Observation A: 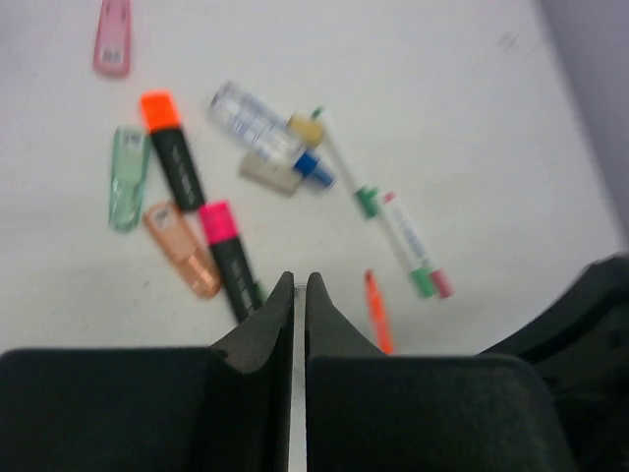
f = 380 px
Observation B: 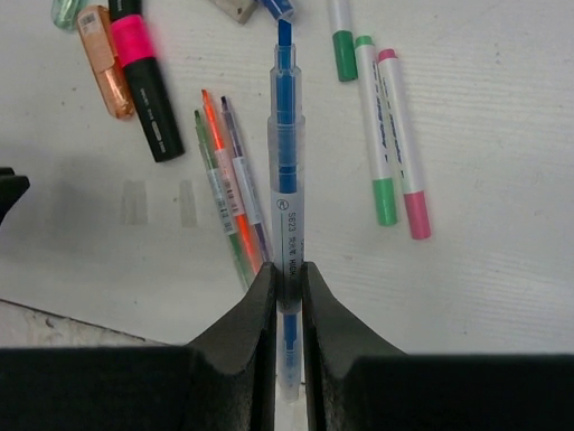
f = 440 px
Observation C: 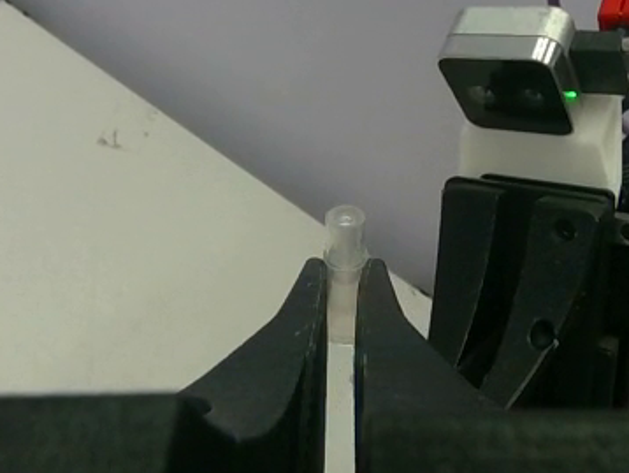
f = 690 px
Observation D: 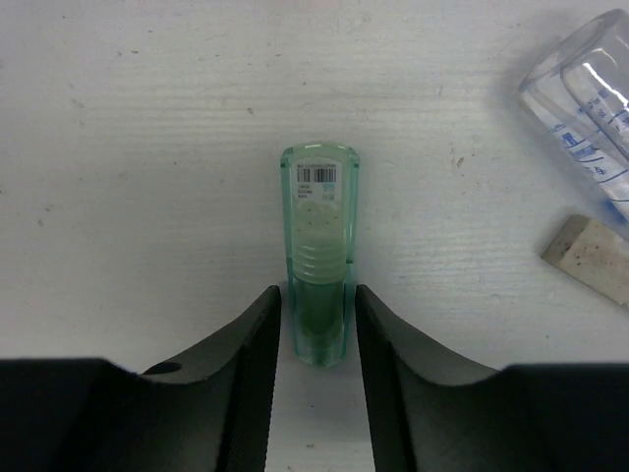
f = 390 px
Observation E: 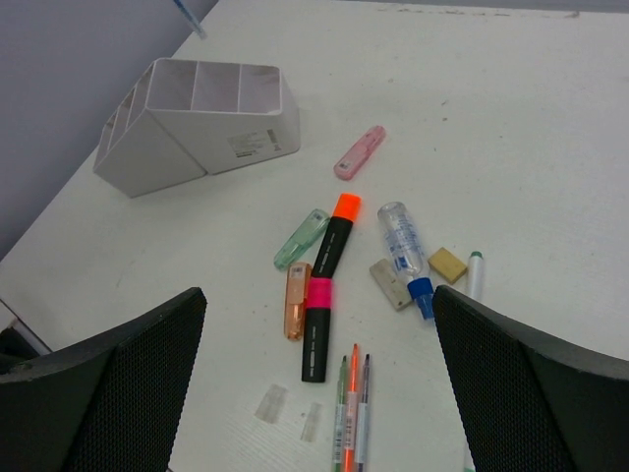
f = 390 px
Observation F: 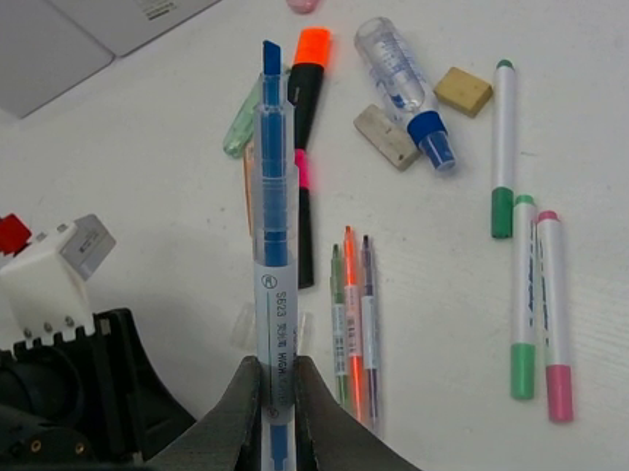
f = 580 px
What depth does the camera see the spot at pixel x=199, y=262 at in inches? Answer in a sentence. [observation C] The spot at pixel x=199, y=262 lies at roughly 26.4 inches from the camera.
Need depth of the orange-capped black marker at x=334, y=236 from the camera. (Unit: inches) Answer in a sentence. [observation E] Along the camera's viewing axis, the orange-capped black marker at x=334, y=236 is 16.9 inches out.
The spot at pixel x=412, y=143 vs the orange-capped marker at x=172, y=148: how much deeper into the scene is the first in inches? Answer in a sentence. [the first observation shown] The front-to-back separation from the orange-capped marker at x=172, y=148 back to the spot at pixel x=412, y=143 is 6.4 inches.
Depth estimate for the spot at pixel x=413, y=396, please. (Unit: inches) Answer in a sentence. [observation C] The distance between the lens and the spot at pixel x=413, y=396 is 3.1 inches.
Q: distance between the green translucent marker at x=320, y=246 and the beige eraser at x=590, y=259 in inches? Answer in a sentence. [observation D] From the green translucent marker at x=320, y=246 to the beige eraser at x=590, y=259 it is 3.7 inches.
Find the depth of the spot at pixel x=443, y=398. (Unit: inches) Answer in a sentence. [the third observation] From where the picture was taken, the spot at pixel x=443, y=398 is about 3.1 inches away.
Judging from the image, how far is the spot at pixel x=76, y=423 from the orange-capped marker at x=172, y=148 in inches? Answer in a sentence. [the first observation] The distance separating the spot at pixel x=76, y=423 and the orange-capped marker at x=172, y=148 is roughly 12.8 inches.
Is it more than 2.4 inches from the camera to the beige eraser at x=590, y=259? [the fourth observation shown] Yes
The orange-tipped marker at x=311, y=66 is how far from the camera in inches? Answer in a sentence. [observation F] The distance between the lens and the orange-tipped marker at x=311, y=66 is 17.9 inches.
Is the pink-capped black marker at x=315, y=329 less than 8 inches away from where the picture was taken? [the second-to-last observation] No
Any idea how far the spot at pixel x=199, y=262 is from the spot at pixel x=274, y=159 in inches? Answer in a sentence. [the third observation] Taking depth into account, the spot at pixel x=199, y=262 and the spot at pixel x=274, y=159 are 8.5 inches apart.
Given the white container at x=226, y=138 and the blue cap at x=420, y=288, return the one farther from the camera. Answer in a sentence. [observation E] Ranking the white container at x=226, y=138 and the blue cap at x=420, y=288 by depth, the farther comes out as the white container.
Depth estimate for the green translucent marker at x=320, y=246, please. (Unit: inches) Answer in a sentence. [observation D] The scene depth at the green translucent marker at x=320, y=246 is 5.2 inches.
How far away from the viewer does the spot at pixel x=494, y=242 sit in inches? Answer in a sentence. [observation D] Looking through the camera, the spot at pixel x=494, y=242 is about 5.7 inches away.
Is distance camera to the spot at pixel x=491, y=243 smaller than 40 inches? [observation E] Yes
